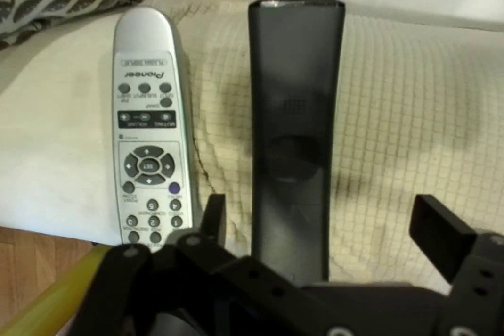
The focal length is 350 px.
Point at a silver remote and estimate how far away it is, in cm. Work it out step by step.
Location: (150, 137)
Edge pixels: (112, 131), (189, 125)
Size in pixels = sqrt((189 - 112)^2 + (131 - 125)^2) = 77 px
Actual size: about 4.6 cm
Depth = focal length * actual size / size in pixels = 350 * 4.6 / 77 = 20.9 cm
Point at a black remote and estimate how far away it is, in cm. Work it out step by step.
Location: (294, 118)
Edge pixels: (252, 142), (332, 142)
Size in pixels = 332 - 252 = 80 px
Actual size: about 4.5 cm
Depth = focal length * actual size / size in pixels = 350 * 4.5 / 80 = 19.7 cm
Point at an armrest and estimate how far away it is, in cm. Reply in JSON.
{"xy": [47, 175], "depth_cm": 24.0}
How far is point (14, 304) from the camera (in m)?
1.11
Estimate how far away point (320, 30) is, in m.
0.18
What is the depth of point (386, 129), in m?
0.22
